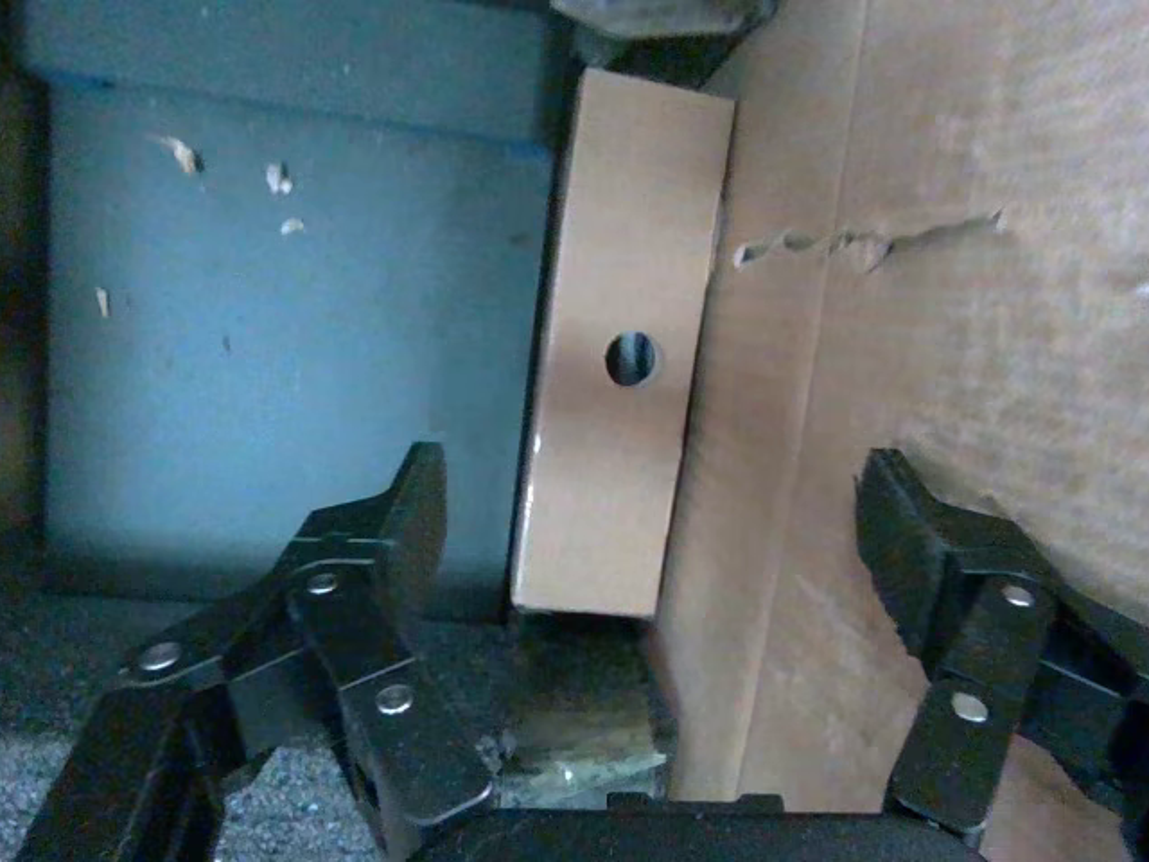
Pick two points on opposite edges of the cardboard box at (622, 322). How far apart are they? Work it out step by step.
Actual size ≈ 18.4 cm
Opposite edges: (579, 611), (658, 85)
Apparent size = √((658 - 579)² + (611 - 85)²) = 532 px
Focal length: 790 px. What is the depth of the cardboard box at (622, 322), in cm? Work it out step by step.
Depth = focal length × actual size / apparent size = 790 × 18.4 / 532 = 27.3 cm
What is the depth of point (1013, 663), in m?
0.095
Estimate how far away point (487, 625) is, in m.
0.313
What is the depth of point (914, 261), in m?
0.168
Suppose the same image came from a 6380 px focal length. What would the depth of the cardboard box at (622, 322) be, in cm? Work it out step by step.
Depth = focal length × actual size / apparent size = 6380 × 18.4 / 532 = 220.7 cm
